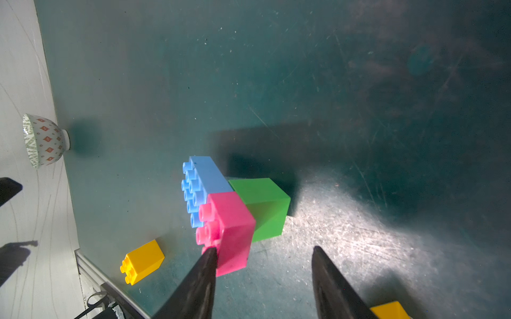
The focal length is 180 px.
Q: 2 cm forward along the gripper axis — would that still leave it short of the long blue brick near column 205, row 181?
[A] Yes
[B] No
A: A
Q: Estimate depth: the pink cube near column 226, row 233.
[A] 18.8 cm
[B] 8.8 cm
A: B
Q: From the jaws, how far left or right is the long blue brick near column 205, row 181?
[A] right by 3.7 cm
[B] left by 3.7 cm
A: B
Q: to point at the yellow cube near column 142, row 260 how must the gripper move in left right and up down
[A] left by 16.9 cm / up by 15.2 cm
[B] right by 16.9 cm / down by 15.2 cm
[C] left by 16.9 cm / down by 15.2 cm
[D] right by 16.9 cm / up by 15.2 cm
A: C
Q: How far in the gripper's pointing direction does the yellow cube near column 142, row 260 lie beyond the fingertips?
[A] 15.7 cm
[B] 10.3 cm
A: B
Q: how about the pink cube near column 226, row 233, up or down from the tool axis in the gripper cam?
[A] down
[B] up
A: B
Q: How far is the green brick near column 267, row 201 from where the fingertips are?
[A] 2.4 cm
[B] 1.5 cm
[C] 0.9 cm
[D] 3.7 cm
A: D
